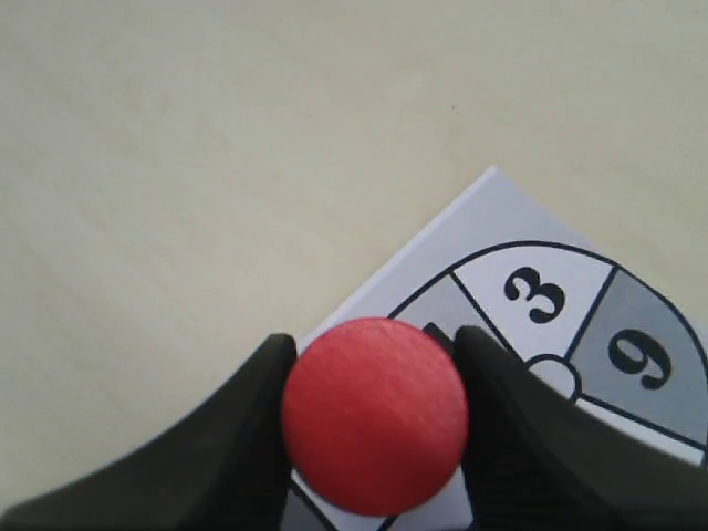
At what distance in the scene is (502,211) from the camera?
0.235 metres

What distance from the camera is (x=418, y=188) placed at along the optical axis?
24.1 centimetres

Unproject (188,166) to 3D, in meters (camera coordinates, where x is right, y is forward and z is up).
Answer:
(-0.074, 0.248, 0.035)

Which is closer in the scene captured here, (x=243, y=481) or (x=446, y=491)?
(x=243, y=481)

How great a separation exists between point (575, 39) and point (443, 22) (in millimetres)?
68

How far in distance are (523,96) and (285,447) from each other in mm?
221

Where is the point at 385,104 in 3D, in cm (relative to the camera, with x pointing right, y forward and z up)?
(1.6, 26.4, 6.7)

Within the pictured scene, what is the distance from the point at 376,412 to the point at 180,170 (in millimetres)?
185

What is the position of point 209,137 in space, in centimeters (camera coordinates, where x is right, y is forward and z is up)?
(-6.7, 25.5, 4.9)

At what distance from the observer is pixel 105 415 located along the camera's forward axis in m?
0.198

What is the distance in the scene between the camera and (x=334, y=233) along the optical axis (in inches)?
9.09

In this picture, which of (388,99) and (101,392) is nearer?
(101,392)

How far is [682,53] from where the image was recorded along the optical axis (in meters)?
0.277

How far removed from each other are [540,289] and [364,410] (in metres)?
0.145

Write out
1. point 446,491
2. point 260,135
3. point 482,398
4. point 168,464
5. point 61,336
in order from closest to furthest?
point 168,464
point 482,398
point 446,491
point 61,336
point 260,135

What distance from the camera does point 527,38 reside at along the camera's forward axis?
28.4cm

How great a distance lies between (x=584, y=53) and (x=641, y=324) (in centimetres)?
14.4

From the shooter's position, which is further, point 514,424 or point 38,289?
point 38,289

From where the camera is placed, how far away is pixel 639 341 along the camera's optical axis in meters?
0.207

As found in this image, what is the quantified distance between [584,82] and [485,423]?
227 millimetres

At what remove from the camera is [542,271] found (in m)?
0.222

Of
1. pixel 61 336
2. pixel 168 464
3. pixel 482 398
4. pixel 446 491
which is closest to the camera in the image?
pixel 168 464

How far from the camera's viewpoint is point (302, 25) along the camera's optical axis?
0.289m
